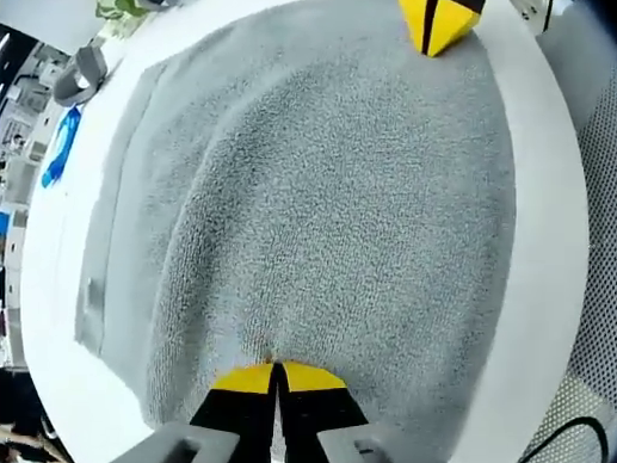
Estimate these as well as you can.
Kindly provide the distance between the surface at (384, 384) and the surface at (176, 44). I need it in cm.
Around 39.7 cm, point to point.
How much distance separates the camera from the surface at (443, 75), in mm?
Its depth is about 114 mm.
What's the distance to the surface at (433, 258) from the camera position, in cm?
The depth is 10.1 cm.
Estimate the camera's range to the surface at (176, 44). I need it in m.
0.227 m from the camera.
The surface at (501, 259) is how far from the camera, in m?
0.092 m.
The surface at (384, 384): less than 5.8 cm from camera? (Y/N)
N.
